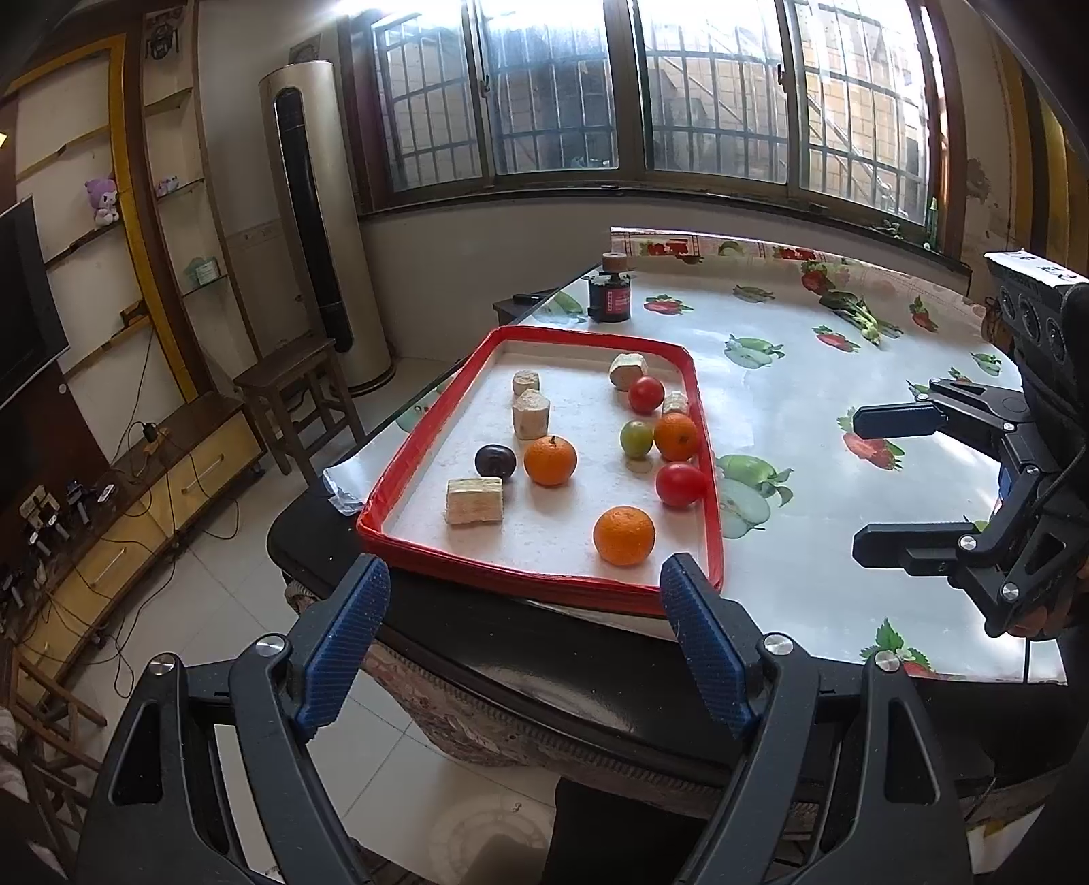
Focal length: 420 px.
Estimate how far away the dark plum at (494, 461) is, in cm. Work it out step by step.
Actual size ≈ 2.9 cm
Edges: (475, 456), (516, 467)
Size in pixels = √((516 − 475)² + (467 − 456)²) = 42 px
Depth = focal length × actual size / size in pixels = 420 × 2.9 / 42 = 29.0 cm
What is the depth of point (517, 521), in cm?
26.4
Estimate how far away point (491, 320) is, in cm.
196.1
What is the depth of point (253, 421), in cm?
149.5
